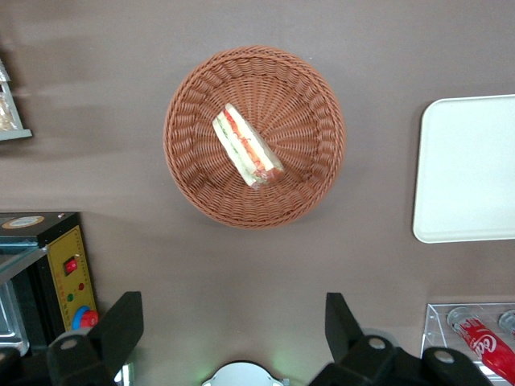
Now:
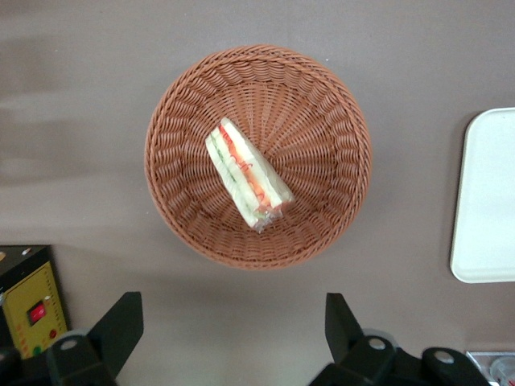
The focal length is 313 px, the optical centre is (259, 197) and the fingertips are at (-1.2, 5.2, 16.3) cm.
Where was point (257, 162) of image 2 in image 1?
[255, 137]
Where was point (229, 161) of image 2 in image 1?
[232, 137]
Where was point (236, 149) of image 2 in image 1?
[238, 128]
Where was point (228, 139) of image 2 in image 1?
[231, 120]
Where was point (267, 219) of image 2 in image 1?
[262, 179]
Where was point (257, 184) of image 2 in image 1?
[254, 153]
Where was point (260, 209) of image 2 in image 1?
[256, 172]
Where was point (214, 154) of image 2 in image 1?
[220, 132]
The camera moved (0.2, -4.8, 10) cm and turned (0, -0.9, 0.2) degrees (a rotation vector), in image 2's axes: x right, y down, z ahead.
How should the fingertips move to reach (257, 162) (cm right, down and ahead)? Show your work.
Same point in image 1: (255, 137)
Lens distortion: small
With the camera's turn undone = (255, 137) rotated by (0, 0.9, -0.2) degrees = (260, 137)
Shift in y = 137 − 162 = -25 px
Pixels from centre = 137 − 197 = -60 px
Depth = (focal length × move down − pixels from centre × move ahead) / shift = (313 × (-4.8) − (-60) × 10) / (-25) = (-1502.4 − (-600)) / (-25) = -902.4 / (-25) = 36.1 cm
Right of the camera = (x − centre x) × depth / focal length = (257 − 259) × 36.1 / 313 = -0.2 cm
Down from the camera = (y − centre y) × depth / focal length = (162 − 197) × 36.1 / 313 = -4.0 cm
Offset = (right, down, depth) − fingertips = (-0.2, -4.0, 36.1) − (-1.2, 5.2, 16.3) = (1.0, -9.2, 19.8) cm
Between the fingers? no
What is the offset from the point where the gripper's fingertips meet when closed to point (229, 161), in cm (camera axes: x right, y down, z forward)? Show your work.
Same point in image 1: (232, 137)
Lens distortion: small
With the camera's turn undone = (232, 137) rotated by (0, 0.9, -0.2) degrees = (237, 137)
Shift in y = 137 − 161 = -24 px
Pixels from centre = 137 − 197 = -60 px
Depth = (focal length × move down − pixels from centre × move ahead) / shift = (313 × (-4.8) − (-60) × 10) / (-24) = (-1502.4 − (-600)) / (-24) = -902.4 / (-24) = 37.6 cm
Right of the camera = (x − centre x) × depth / focal length = (229 − 259) × 37.6 / 313 = -3.6 cm
Down from the camera = (y − centre y) × depth / focal length = (161 − 197) × 37.6 / 313 = -4.3 cm
Offset = (right, down, depth) − fingertips = (-3.6, -4.3, 37.6) − (-1.2, 5.2, 16.3) = (-2.4, -9.5, 21.3) cm
Between the fingers? no
